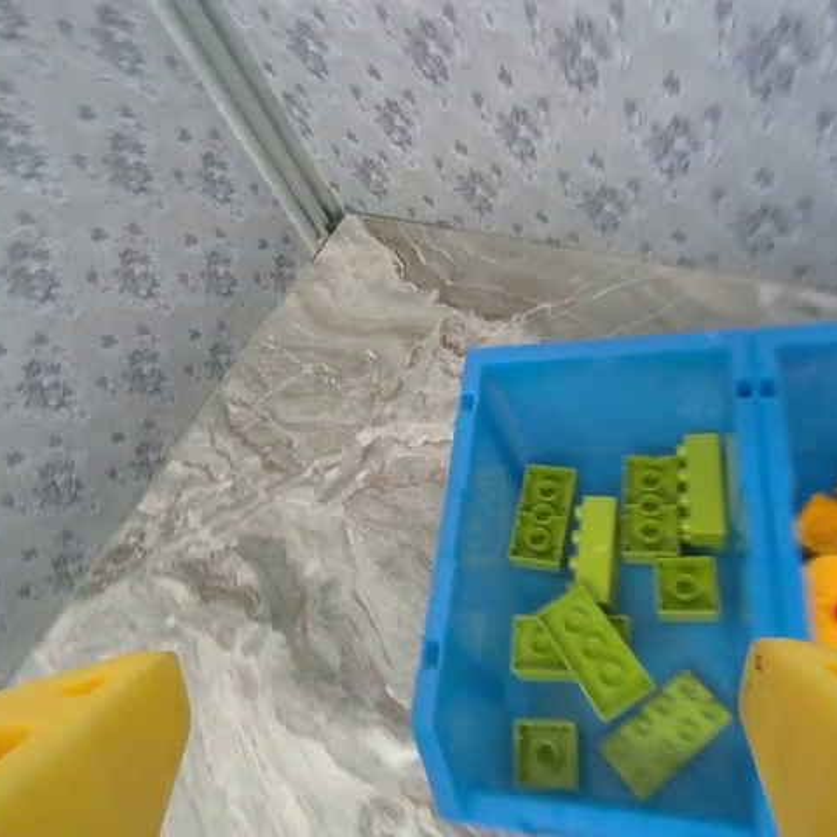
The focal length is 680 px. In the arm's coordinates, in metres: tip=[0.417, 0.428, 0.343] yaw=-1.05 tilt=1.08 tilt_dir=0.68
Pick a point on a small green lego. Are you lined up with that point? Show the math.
Small green lego: pixel (653, 745)
Where the gripper would land if lowered vertically: (641, 822)
Gap right in the picture ~ 0.008 m
Gap up in the picture ~ 0.037 m
Picture right, in the arm's axes = (cos(yaw), sin(yaw)) = (cos(-1.05), sin(-1.05)) = (0.498, -0.867)
Picture up, in the arm's axes = (-sin(yaw), cos(yaw)) = (0.867, 0.498)
Move = gap right * picture right + gap up * picture up = 0.008 * (0.498, -0.867) + 0.037 * (0.867, 0.498) = (0.036, 0.011) m
Target = tip + move = (0.417, 0.428) + (0.036, 0.011) = (0.453, 0.439) m
Length of the move = sqrt(0.036**2 + 0.011**2) = 0.038 m
Lined up (within 0.02 m)? 0.038 >= 0.02, so no
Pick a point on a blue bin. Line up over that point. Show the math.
Blue bin: pixel (769, 396)
Where the gripper would land if lowered vertically: (641, 822)
Gap right in the picture ~ 0.095 m
Gap up in the picture ~ 0.172 m
Picture right, in the arm's axes = (cos(yaw), sin(yaw)) = (cos(-1.05), sin(-1.05)) = (0.498, -0.867)
Picture up, in the arm's axes = (-sin(yaw), cos(yaw)) = (0.867, 0.498)
Move = gap right * picture right + gap up * picture up = 0.095 * (0.498, -0.867) + 0.172 * (0.867, 0.498) = (0.196, 0.003) m
Target = tip + move = (0.417, 0.428) + (0.196, 0.003) = (0.613, 0.431) m
Length of the move = sqrt(0.196**2 + 0.003**2) = 0.196 m
Already lined up (within 0.02 m)? 0.196 >= 0.02, so no
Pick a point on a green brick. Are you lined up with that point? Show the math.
Green brick: pixel (536, 548)
Where the gripper would land if lowered vertically: (641, 822)
Gap right in the picture ~ -0.042 m
Gap up in the picture ~ 0.148 m
Picture right, in the arm's axes = (cos(yaw), sin(yaw)) = (cos(-1.05), sin(-1.05)) = (0.498, -0.867)
Picture up, in the arm's axes = (-sin(yaw), cos(yaw)) = (0.867, 0.498)
Move = gap right * picture right + gap up * picture up = -0.042 * (0.498, -0.867) + 0.148 * (0.867, 0.498) = (0.107, 0.110) m
Target = tip + move = (0.417, 0.428) + (0.107, 0.110) = (0.524, 0.538) m
Length of the move = sqrt(0.107**2 + 0.110**2) = 0.153 m
Lined up (within 0.02 m)? 0.153 >= 0.02, so no
